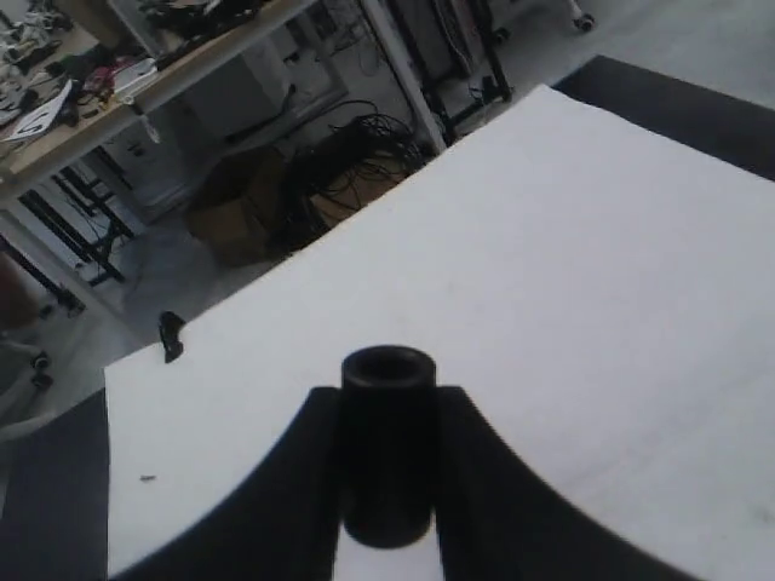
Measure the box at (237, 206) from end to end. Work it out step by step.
Physical span ≈ 40.9 cm
Opposite edges: (216, 257), (262, 147)
Span in pixels = √((262 - 216)² + (257 - 147)²) = 119 px
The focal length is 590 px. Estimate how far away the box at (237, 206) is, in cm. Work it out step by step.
Depth = focal length × physical span / span in pixels = 590 × 40.9 / 119 = 202.8 cm
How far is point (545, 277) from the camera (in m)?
0.49
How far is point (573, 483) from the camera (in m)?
0.36
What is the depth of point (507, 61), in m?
2.18
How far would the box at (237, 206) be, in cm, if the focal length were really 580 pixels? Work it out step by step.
Depth = focal length × physical span / span in pixels = 580 × 40.9 / 119 = 199.3 cm
